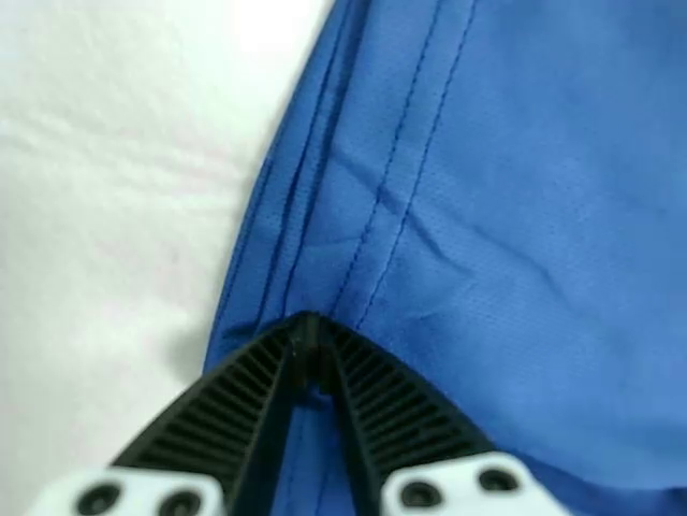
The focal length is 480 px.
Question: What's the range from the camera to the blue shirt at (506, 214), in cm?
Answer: 11.5

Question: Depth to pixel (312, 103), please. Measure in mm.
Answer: 104

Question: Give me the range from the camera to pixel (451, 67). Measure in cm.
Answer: 10.3

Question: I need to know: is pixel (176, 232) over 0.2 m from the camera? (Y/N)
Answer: N

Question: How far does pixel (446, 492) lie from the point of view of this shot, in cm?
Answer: 7.2

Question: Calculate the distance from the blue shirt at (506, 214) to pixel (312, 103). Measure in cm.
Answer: 5.2

